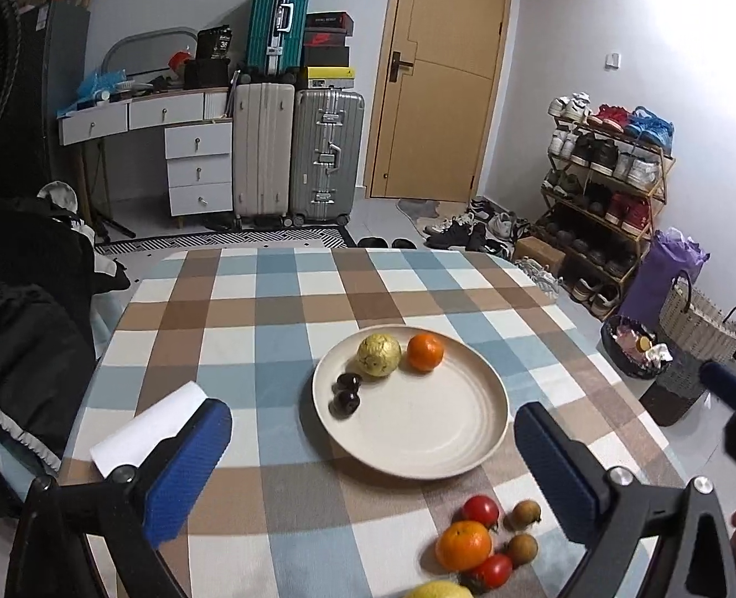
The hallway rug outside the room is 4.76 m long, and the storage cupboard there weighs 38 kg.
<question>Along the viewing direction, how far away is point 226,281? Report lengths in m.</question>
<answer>approximately 0.583 metres</answer>
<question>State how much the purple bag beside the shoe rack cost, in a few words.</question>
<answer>Can't tell from the photo.</answer>
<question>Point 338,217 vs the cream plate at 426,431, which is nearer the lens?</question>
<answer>the cream plate at 426,431</answer>
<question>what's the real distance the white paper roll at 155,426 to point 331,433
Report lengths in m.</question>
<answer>approximately 0.185 metres</answer>
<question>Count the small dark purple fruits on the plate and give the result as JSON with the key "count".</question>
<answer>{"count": 2}</answer>
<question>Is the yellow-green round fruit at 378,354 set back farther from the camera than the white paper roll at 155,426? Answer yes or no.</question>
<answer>yes</answer>
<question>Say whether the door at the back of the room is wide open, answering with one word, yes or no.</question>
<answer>No</answer>
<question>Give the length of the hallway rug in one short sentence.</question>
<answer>The hallway rug is 4.76 m long.</answer>
